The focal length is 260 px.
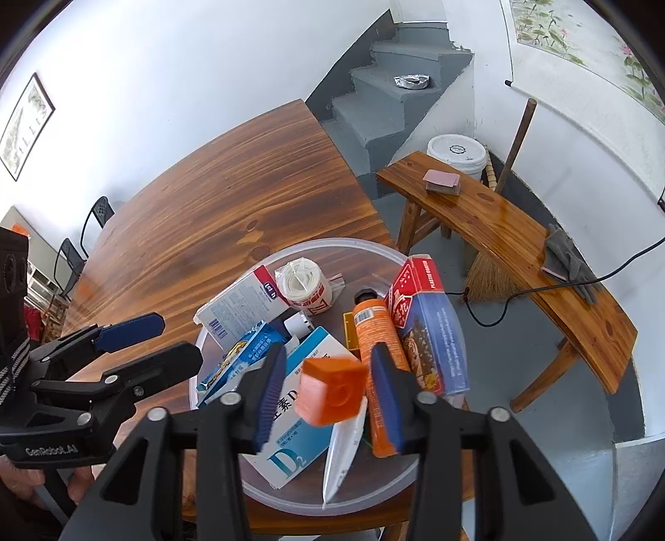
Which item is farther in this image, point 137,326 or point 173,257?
point 173,257

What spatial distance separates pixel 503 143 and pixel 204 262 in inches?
51.13

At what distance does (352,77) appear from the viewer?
4.726ft

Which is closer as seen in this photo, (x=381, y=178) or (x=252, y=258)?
(x=252, y=258)

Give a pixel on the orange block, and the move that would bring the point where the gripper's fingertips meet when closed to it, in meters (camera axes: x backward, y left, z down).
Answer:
[330,391], offset (0.023, 0.000, 0.010)

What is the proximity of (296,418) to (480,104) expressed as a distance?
143.8cm

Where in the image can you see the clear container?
(291, 495)

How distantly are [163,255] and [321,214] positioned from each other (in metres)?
0.30

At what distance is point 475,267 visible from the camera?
0.94 metres

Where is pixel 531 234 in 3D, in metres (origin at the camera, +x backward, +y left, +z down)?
(-0.513, -0.542, -0.135)

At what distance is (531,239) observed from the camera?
0.51 m

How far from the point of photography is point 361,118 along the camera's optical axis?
4.095ft

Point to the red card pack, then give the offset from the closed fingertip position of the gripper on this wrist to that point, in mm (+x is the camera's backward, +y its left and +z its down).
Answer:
(424, 320), offset (-7, -53, -17)

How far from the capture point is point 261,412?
0.07 m

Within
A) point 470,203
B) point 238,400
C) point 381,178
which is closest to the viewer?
point 238,400

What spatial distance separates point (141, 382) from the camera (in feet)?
0.27

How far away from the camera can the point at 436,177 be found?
2.150 feet

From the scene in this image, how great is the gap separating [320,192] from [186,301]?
230 mm

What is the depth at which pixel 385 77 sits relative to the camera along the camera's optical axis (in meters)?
1.11

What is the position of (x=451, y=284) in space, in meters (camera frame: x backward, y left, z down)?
(-1.008, -0.532, -0.002)
